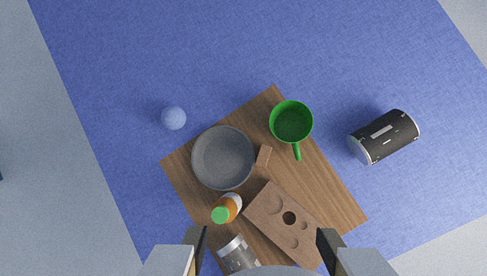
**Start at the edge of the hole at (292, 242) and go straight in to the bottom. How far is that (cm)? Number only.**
0.3

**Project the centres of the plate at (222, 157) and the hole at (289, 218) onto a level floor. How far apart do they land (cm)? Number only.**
19.3

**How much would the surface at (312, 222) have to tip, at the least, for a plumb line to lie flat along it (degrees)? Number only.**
89

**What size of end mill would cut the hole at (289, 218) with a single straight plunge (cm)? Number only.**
2.9

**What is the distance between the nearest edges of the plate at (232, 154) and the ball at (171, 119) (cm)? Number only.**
4.5

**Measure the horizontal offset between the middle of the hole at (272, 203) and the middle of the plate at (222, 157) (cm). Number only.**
14.8

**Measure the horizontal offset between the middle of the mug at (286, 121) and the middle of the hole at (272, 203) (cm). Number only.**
17.3

